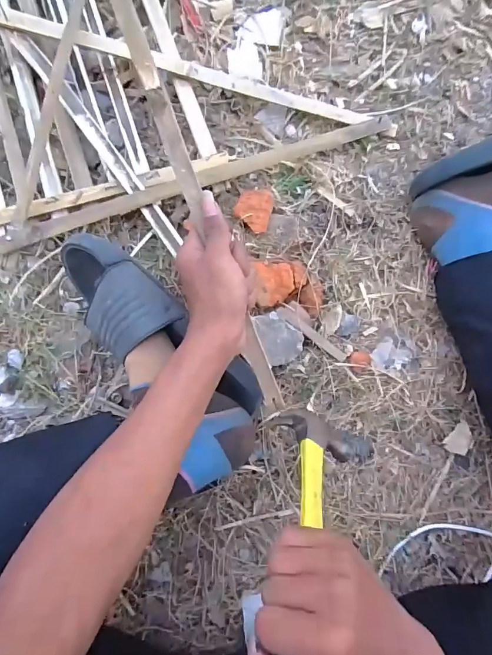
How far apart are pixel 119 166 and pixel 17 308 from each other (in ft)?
0.67

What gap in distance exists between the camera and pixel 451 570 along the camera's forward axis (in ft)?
1.45

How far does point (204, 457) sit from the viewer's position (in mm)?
372

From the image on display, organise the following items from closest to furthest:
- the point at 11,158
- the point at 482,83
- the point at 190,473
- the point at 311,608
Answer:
the point at 311,608
the point at 190,473
the point at 11,158
the point at 482,83

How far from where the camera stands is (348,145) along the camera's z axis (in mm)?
509

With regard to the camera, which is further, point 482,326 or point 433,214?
point 433,214

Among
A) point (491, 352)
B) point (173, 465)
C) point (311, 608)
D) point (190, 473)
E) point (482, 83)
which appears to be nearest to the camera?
point (311, 608)

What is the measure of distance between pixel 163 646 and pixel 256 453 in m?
0.23

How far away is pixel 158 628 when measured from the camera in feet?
1.42

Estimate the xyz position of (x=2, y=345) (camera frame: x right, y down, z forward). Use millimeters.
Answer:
(-277, 20, 442)

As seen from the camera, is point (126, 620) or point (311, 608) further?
point (126, 620)

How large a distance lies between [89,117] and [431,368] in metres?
0.49

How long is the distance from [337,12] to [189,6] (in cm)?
20.1

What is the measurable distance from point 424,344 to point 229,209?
0.29 meters

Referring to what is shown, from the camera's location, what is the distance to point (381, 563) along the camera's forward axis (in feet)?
1.42

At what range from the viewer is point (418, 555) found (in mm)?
443

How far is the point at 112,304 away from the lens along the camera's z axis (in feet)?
1.24

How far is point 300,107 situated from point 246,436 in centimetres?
40.8

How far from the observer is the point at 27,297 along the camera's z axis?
0.45 meters

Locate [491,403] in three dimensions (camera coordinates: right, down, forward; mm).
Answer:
(262, 81, 416)

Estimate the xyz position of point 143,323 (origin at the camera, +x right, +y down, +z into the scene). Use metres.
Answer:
(-0.099, -0.004, 0.379)

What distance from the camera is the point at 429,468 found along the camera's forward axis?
17.90 inches

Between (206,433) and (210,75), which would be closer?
(206,433)
